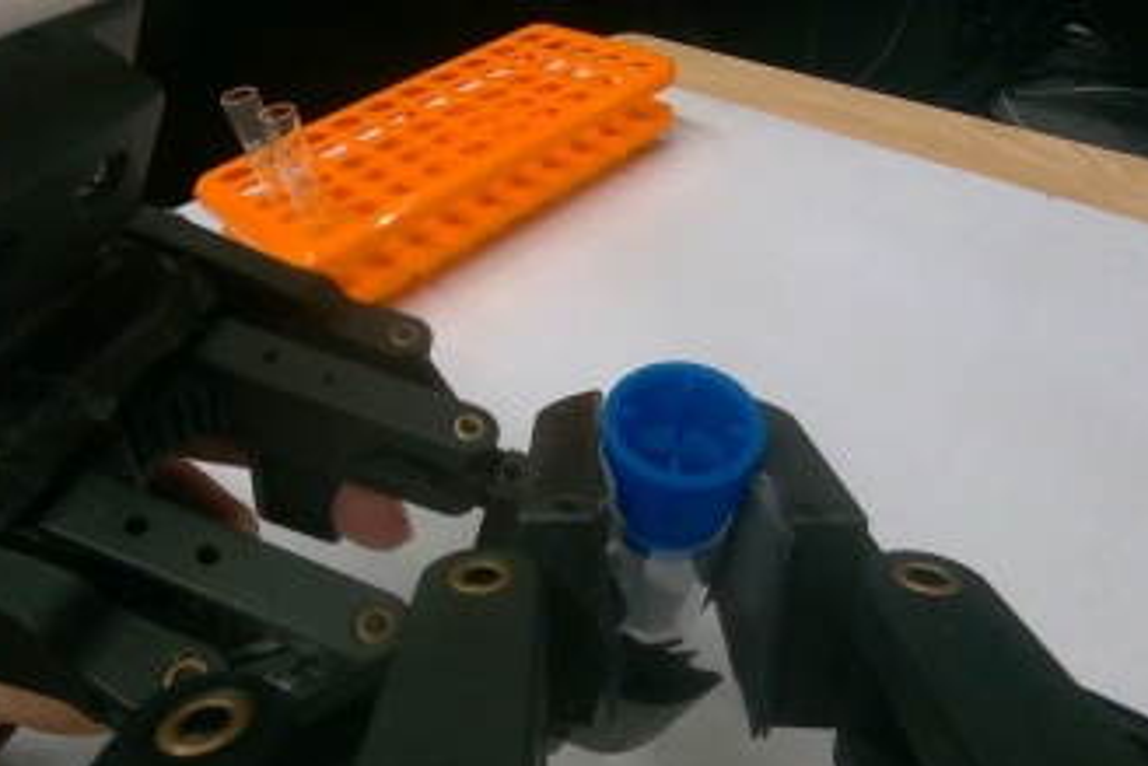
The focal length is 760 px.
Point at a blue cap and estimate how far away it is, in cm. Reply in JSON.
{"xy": [684, 424], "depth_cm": 9.8}
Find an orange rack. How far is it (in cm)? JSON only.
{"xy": [456, 148], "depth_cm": 37.7}
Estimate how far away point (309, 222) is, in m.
0.34
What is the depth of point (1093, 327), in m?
0.30
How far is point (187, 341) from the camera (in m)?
0.13
